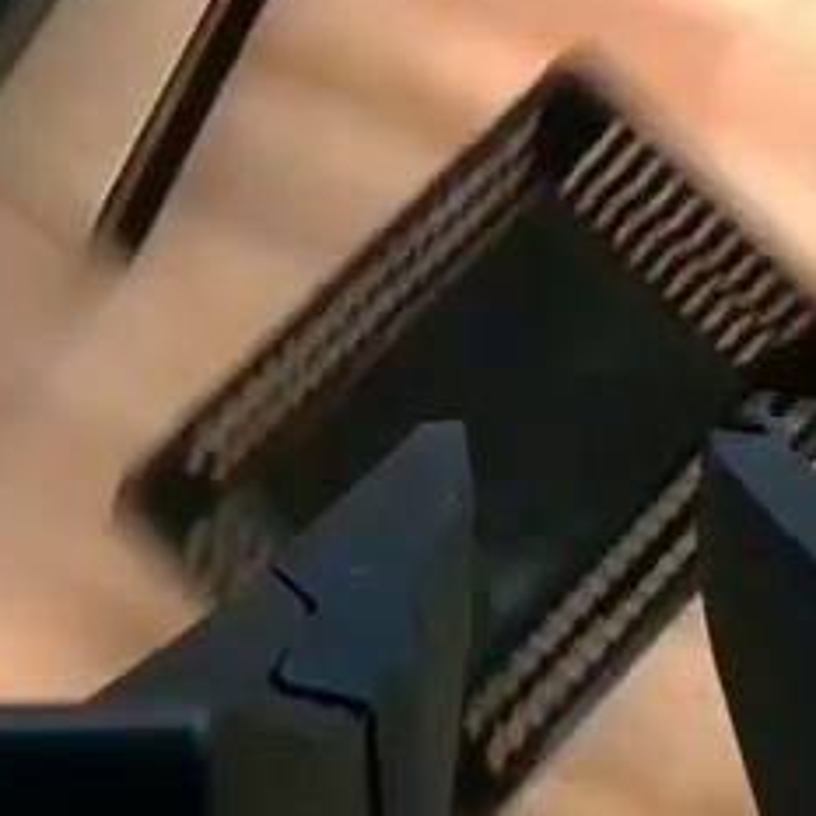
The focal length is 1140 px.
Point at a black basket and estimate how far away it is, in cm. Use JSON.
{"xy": [569, 309], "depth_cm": 33.6}
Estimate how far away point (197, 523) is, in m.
0.31
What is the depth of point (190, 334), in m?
0.32
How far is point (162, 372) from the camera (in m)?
0.32
